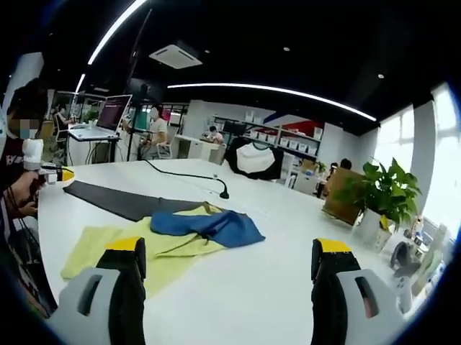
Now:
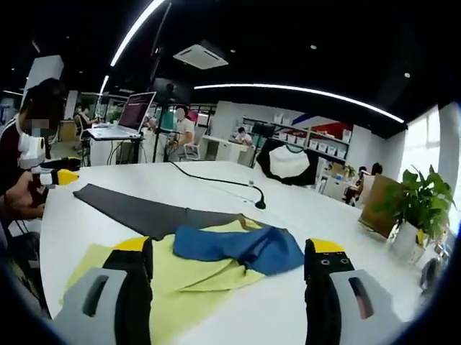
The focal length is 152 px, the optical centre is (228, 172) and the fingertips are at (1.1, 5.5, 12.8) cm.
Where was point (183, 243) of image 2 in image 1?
[158, 222]
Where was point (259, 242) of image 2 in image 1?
[220, 222]
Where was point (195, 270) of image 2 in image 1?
[168, 242]
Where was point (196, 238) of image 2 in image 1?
[168, 219]
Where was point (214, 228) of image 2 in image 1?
[183, 213]
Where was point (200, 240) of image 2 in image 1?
[171, 221]
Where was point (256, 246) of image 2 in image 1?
[217, 225]
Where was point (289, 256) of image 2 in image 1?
[247, 234]
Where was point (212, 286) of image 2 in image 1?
[181, 252]
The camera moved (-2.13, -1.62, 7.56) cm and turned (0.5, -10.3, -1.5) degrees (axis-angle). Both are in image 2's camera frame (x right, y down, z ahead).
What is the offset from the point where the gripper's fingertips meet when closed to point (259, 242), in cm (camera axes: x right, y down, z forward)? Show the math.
Same point in image 1: (220, 222)
Lens distortion: too large to triangulate
Estimated depth ≈ 27.5 cm
Right of the camera ≈ 6.1 cm
Down from the camera ≈ 14.0 cm
From the fingertips = (right, down, depth) − fingertips = (6.1, 14.0, 27.5) − (1.1, 5.5, 12.8) = (5.0, 8.5, 14.7) cm
Between the fingers? no
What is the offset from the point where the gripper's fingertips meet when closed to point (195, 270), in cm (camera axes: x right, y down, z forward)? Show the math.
Same point in image 1: (168, 242)
Lens distortion: too large to triangulate
Estimated depth ≈ 19.1 cm
Right of the camera ≈ -5.0 cm
Down from the camera ≈ 14.9 cm
From the fingertips = (right, down, depth) − fingertips = (-5.0, 14.9, 19.1) − (1.1, 5.5, 12.8) = (-6.1, 9.4, 6.3) cm
Between the fingers? no
